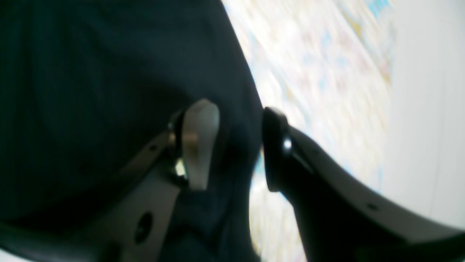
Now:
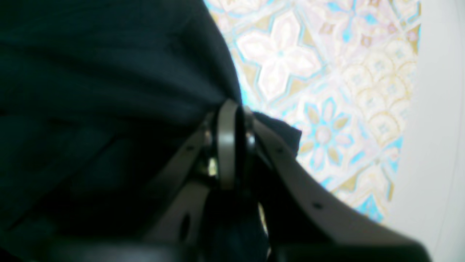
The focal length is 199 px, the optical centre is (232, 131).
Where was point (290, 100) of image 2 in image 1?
hidden
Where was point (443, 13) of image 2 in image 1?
[422, 52]
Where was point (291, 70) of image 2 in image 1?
hidden
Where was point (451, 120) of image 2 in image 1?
[430, 152]
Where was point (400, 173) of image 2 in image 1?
hidden
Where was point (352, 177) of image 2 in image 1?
hidden
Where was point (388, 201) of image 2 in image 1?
hidden
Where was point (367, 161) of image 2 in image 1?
hidden
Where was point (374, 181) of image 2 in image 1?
hidden
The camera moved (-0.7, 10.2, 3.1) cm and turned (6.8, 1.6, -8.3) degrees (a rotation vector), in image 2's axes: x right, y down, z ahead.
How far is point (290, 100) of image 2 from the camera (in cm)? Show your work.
Match in image 1: hidden, so can't triangulate
Estimated depth ≈ 19.0 cm
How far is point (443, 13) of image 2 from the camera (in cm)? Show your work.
Match in image 1: (422, 52)
Lens distortion: too large to triangulate
Estimated depth ≈ 22.3 cm
